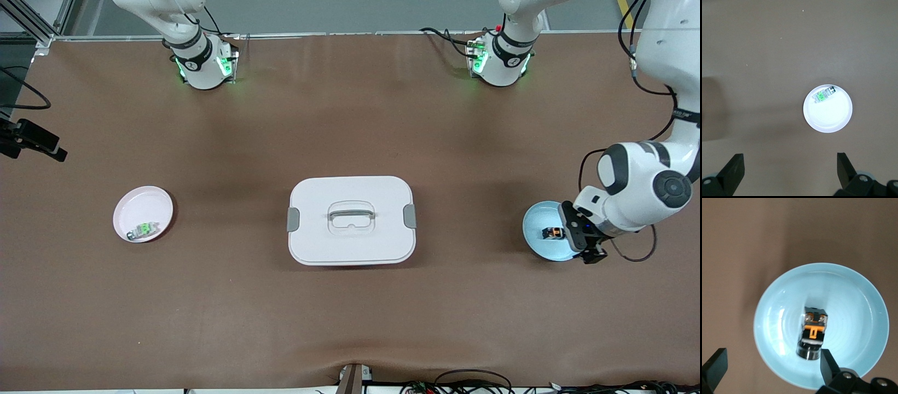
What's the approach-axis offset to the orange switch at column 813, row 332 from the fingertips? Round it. 4 cm forward.
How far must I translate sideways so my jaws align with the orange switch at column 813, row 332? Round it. Just about 5 cm right.
